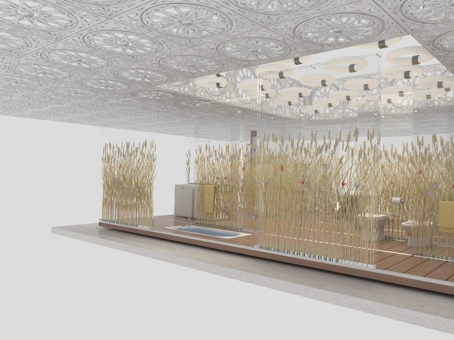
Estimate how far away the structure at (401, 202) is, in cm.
689.0
